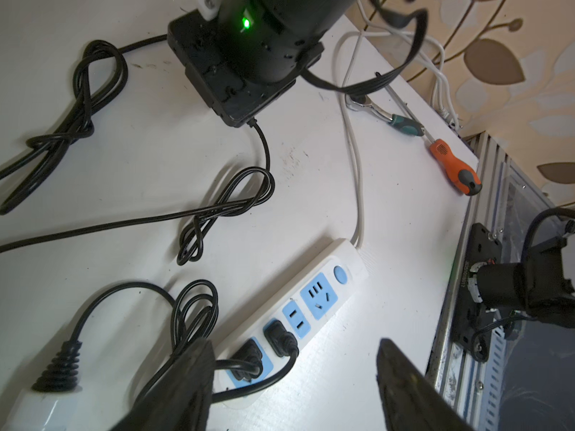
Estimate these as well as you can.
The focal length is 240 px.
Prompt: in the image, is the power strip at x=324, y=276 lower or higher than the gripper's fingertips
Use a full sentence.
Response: In the image, the power strip at x=324, y=276 appears higher than the gripper's fingertips.

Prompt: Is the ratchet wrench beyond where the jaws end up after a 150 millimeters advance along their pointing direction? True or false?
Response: True.

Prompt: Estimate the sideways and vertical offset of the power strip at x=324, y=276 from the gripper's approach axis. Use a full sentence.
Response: In the gripper's own frame, pointing the fingers straight at the power strip at x=324, y=276 calls for a shift of 32 millimeters to the right and 84 millimeters down.

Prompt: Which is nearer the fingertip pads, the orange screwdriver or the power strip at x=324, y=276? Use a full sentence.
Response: Of the orange screwdriver and the power strip, the fingers are closer to the power strip.

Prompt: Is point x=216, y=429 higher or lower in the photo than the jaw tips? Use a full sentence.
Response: Point x=216, y=429 is lower in the photo.

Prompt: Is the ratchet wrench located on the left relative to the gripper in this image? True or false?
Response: False.

